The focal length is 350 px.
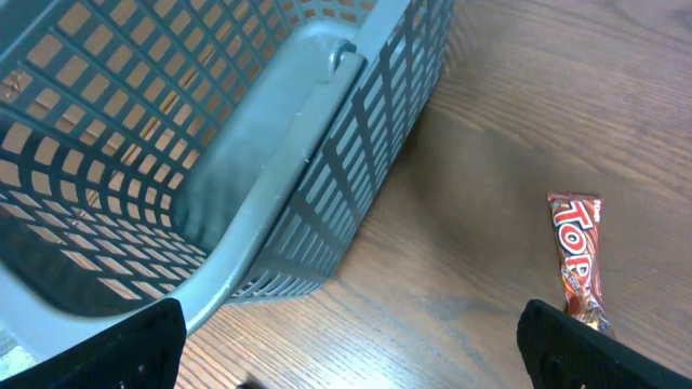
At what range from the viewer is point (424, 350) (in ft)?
1.17

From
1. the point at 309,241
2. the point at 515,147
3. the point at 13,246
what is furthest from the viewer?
the point at 515,147

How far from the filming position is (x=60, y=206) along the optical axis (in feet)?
0.97

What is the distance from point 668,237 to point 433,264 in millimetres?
234

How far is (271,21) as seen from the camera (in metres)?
0.47

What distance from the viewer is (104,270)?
208 mm

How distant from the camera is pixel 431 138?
0.44 metres

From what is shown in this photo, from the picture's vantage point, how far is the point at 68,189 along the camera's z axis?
321 millimetres

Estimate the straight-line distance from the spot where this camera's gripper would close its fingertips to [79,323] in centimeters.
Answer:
11.3

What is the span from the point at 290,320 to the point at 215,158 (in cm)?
22.7

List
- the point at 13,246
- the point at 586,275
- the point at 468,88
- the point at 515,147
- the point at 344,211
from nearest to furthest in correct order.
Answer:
the point at 13,246 < the point at 344,211 < the point at 586,275 < the point at 515,147 < the point at 468,88

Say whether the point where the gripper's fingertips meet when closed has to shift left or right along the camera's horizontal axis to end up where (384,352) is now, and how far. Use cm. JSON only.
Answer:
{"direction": "right", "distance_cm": 3.7}

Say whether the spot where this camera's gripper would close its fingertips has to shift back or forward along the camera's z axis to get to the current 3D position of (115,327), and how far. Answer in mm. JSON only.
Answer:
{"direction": "back", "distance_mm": 20}

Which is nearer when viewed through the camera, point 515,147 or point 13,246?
point 13,246

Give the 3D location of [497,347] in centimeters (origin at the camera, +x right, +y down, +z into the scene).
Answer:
(14.7, 15.0, 34.4)

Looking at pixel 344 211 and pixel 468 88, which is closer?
pixel 344 211

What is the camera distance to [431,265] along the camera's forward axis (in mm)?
384

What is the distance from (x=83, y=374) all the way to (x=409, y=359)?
340 mm

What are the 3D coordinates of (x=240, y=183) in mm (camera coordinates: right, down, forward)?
(-136, -15, 440)

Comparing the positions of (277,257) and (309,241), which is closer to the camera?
(277,257)

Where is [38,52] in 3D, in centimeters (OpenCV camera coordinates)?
(-25.5, -11.7, 28.6)

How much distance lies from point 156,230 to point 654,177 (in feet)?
1.80

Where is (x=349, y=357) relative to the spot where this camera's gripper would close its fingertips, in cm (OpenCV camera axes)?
(0.2, 13.7, 27.2)

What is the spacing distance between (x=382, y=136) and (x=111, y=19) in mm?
271

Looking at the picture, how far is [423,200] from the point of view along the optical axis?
41.2 centimetres

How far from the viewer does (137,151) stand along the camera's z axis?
0.38m

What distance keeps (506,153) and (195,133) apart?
37.9 cm
